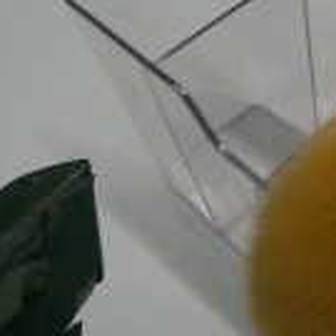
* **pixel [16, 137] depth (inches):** 11.4
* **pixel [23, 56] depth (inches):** 12.9
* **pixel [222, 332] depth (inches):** 7.9
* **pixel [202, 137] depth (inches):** 5.6
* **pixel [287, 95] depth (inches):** 7.9
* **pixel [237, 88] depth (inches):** 7.1
